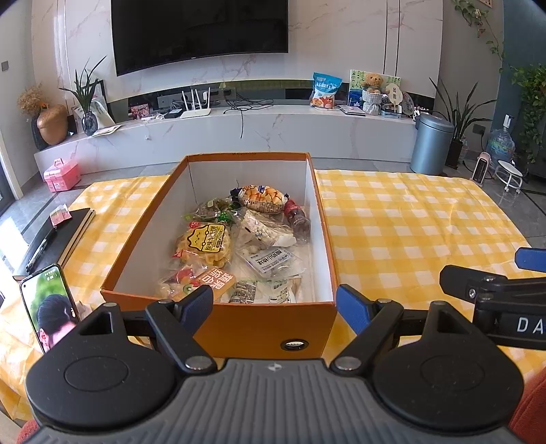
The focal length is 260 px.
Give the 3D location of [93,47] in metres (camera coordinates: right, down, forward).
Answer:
(-1.305, -1.304, 1.126)

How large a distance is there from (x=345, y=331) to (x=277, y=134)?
1.369 m

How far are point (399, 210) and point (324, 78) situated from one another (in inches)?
52.73

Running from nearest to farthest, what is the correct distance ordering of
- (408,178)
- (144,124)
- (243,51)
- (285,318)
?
1. (285,318)
2. (408,178)
3. (243,51)
4. (144,124)

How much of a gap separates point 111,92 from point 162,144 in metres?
0.678

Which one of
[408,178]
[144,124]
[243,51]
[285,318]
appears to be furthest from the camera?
[144,124]

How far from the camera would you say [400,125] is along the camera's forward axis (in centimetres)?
139.0

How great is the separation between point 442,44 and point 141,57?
2.093 m

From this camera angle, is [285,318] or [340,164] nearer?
[285,318]

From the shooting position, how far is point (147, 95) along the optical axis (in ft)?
4.805

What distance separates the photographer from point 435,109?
4.918 feet

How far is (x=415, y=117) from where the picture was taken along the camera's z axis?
132.1 centimetres

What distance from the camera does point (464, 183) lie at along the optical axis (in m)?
0.558

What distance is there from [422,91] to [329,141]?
87.7cm

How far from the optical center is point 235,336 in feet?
0.686

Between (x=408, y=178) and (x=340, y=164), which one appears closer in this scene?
(x=408, y=178)

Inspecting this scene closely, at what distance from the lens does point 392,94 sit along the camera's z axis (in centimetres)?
139.9

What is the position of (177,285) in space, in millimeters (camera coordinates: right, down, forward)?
(-97, 58, 241)

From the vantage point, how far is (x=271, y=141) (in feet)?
4.876

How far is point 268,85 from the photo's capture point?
1478 mm

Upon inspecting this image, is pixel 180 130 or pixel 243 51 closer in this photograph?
pixel 243 51

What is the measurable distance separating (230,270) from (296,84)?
5.029ft

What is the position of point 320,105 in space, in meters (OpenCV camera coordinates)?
(0.306, -0.790, 1.491)
